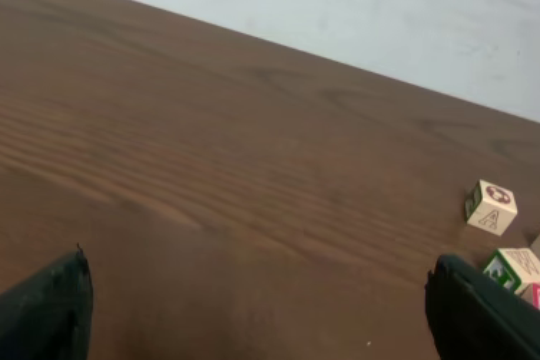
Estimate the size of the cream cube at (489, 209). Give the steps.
Real span: about 3.8 cm
Opposite edges: (483, 228), (498, 186)
Apparent span = sqrt((498 - 483)^2 + (228 - 186)^2) = 45 px
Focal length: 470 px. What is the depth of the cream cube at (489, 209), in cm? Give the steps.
Depth = focal length * real span / apparent span = 470 * 3.8 / 45 = 39.7 cm
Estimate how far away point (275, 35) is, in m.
0.60
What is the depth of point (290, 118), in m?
0.47
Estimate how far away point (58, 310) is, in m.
0.08
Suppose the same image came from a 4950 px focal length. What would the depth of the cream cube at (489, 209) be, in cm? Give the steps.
Depth = focal length * real span / apparent span = 4950 * 3.8 / 45 = 418.0 cm
